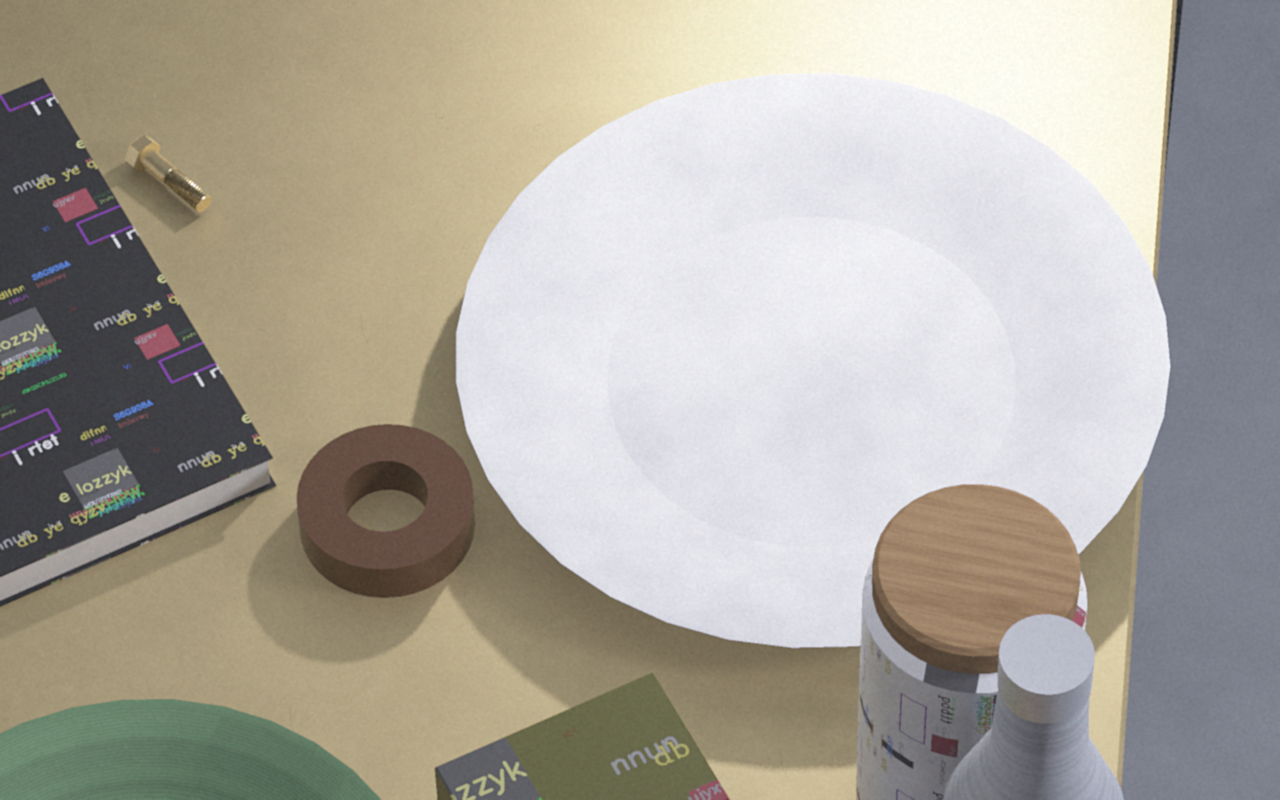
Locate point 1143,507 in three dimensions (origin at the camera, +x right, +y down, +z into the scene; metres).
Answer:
(0.280, 0.060, 2.919)

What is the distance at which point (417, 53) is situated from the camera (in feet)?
6.890

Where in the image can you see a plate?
(801, 344)

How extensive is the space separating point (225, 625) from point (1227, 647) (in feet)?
3.408

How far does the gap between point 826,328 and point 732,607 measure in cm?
14.2

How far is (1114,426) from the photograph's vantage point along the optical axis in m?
1.966

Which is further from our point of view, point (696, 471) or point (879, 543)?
point (696, 471)

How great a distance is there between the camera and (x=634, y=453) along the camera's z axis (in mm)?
1979

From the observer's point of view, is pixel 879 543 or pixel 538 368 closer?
pixel 879 543

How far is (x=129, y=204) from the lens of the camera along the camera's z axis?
6.750 ft

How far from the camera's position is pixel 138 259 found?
2018 millimetres

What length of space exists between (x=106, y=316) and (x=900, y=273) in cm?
30.5

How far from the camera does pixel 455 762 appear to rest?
1.870 m

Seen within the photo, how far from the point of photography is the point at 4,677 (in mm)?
1929

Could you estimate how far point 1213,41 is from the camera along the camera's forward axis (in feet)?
10.220

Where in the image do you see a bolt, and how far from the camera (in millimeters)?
(165,172), 2054 millimeters

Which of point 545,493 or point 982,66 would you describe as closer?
point 545,493

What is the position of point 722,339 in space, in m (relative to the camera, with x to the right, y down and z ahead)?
(0.032, -0.023, 2.009)

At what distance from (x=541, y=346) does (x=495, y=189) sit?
89 millimetres
